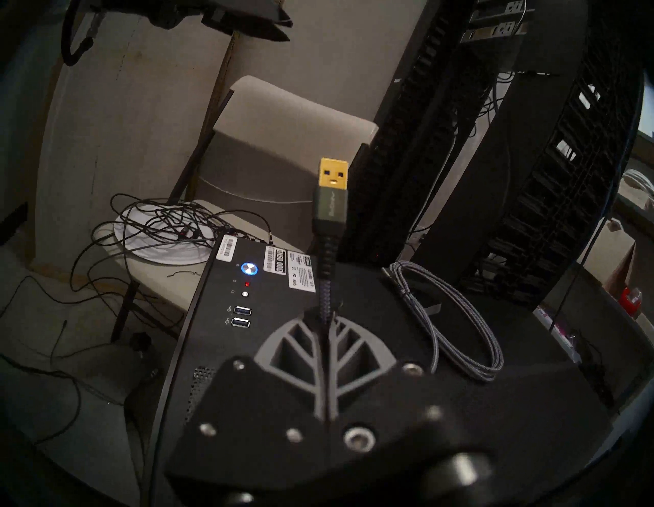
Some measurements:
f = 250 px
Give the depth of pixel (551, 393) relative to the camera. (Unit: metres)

Estimated at 0.263 metres.

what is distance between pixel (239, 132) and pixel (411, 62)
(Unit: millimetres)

Somewhere around 651 millimetres.

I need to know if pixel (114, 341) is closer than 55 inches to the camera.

Yes

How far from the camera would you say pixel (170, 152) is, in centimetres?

It's roughly 76.9 centimetres from the lens.

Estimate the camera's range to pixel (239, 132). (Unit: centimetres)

Estimated at 74.6 centimetres.

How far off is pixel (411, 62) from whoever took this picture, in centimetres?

Roughly 79.8 centimetres.

